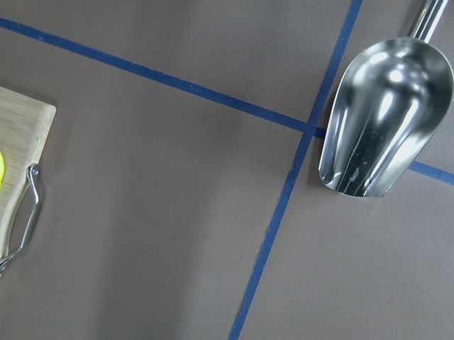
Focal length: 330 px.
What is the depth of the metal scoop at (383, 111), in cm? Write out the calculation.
True span ≈ 19.5 cm
Edge pixels: (337, 190), (441, 15)
Span in the image = √((441 − 337)² + (190 − 15)²) = 204 px
Distance = focal length × true span ÷ span in the image = 330 × 19.5 ÷ 204 = 31.5 cm
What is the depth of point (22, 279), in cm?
34.0
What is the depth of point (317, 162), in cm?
32.8
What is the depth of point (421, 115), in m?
0.29
